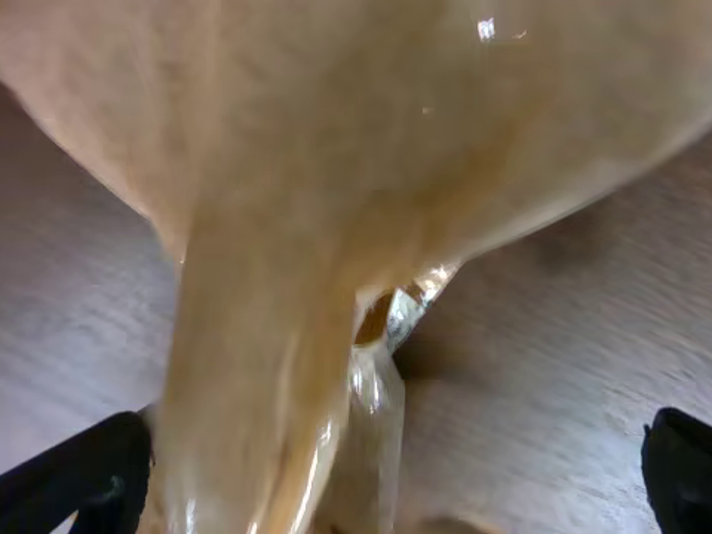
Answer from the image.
how far left right up down to get on the beige bag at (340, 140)
Use a full sentence.
The planar move that aligns the end effector with the beige bag is 1.5 centimetres left and 5.1 centimetres up.
Suppose you drive the end effector forward by 2 centimetres. Would you still come up short of the beige bag?
Yes
